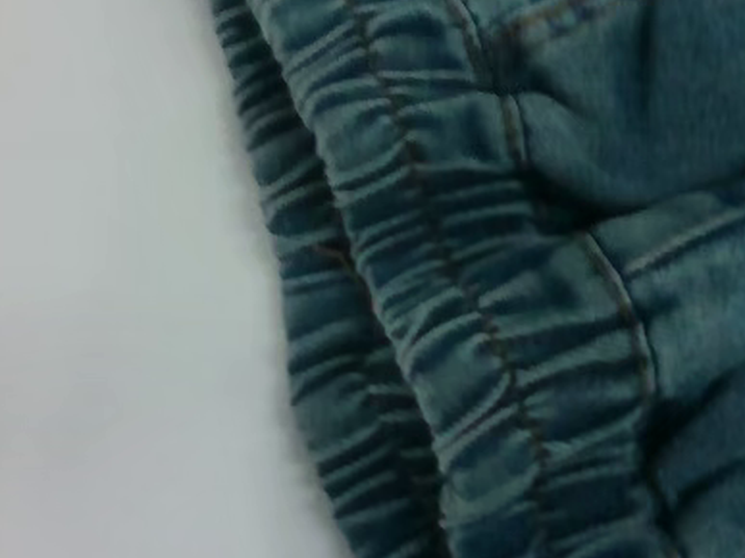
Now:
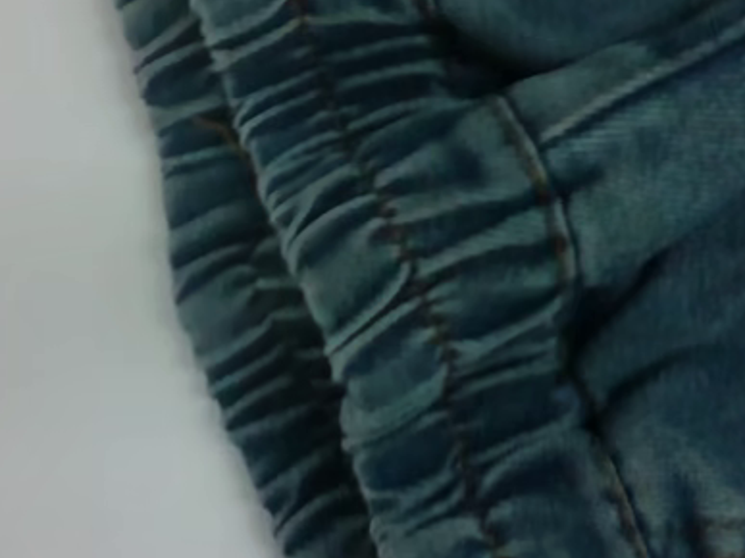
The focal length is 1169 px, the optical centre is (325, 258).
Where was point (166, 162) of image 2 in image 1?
[286, 283]
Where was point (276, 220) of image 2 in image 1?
[391, 333]
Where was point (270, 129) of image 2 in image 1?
[383, 257]
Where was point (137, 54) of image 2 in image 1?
[264, 190]
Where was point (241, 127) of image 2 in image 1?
[358, 255]
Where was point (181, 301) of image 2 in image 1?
[297, 403]
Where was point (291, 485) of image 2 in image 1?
out of view
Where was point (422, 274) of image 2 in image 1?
[521, 383]
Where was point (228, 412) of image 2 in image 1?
[336, 502]
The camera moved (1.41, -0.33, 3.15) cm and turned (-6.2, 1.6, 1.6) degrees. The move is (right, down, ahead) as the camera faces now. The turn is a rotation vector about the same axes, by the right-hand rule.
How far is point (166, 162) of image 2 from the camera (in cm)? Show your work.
Match in image 1: (286, 283)
Lens distortion: small
With the camera's turn undone = (286, 283) rotated by (6.2, -1.6, -1.6) degrees = (252, 158)
Disparity in x = 252 − 166 = 86 px
Pixels from centre = 252 − 325 = -73 px
Depth = (focal length × move right − pixels from centre × move ahead) ÷ disparity = (1169 × 1.41 − (-73) × 3.15) ÷ 86 = (1648.29 − (-229.95)) ÷ 86 = 1878.24 ÷ 86 = 21.8 cm
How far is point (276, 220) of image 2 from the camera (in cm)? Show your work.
Match in image 1: (391, 333)
Lens distortion: small
With the camera's turn undone = (391, 333) rotated by (6.2, -1.6, -1.6) degrees = (359, 205)
Disparity in x = 359 − 276 = 83 px
Pixels from centre = 359 − 325 = 34 px
Depth = (focal length × move right − pixels from centre × move ahead) ÷ disparity = (1169 × 1.41 − 34 × 3.15) ÷ 83 = (1648.29 − 107.1) ÷ 83 = 1541.19 ÷ 83 = 18.6 cm
